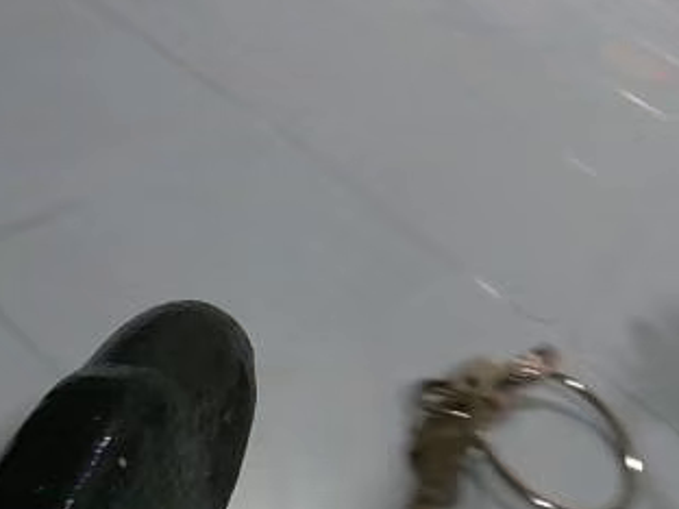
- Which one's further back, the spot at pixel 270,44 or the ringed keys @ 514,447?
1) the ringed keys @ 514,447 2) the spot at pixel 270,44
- 2
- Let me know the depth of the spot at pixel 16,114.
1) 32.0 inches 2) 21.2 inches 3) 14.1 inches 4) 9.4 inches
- 4
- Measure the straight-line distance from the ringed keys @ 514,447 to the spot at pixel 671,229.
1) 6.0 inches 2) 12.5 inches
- 1
